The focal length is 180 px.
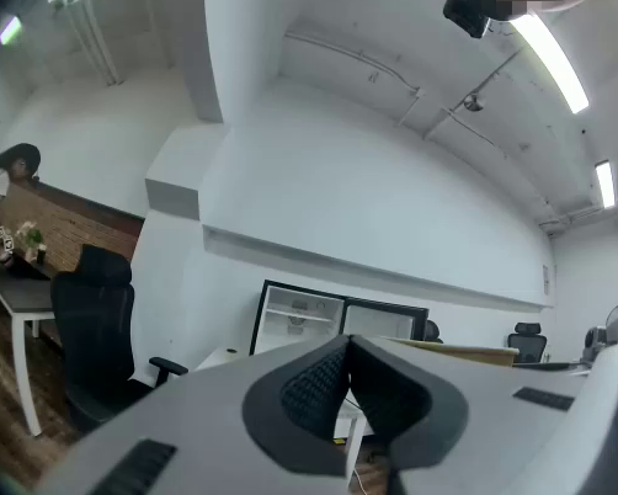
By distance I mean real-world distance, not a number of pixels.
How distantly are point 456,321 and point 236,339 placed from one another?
1.951 meters

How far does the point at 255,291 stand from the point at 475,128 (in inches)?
101.07

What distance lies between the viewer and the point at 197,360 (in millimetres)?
1129

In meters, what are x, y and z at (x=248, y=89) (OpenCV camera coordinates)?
(-0.533, -1.240, 1.212)

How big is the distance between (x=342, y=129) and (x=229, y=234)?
1.309 metres

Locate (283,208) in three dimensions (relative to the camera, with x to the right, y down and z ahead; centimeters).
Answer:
(-17.5, -26.4, 126.6)

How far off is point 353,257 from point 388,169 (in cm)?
90.2

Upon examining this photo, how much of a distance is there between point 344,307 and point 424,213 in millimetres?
1190

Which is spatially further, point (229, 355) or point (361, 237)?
point (361, 237)

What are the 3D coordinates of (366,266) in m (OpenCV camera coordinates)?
(0.413, 0.141, 1.299)

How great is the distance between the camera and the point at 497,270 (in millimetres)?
1454

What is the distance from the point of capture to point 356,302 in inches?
31.75

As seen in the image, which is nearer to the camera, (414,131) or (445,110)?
(445,110)

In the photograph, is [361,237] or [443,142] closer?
[361,237]

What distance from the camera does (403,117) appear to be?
1.505 m

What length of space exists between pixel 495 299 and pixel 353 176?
215.0cm

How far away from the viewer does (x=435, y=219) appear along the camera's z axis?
56.98 inches

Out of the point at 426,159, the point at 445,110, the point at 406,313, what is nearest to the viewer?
the point at 406,313

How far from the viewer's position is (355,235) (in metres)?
1.296

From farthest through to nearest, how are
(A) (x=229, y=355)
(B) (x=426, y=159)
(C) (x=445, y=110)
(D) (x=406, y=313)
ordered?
(B) (x=426, y=159)
(C) (x=445, y=110)
(A) (x=229, y=355)
(D) (x=406, y=313)

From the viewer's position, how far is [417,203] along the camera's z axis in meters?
1.454

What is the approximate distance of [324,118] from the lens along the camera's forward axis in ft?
4.936

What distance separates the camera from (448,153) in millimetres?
1724
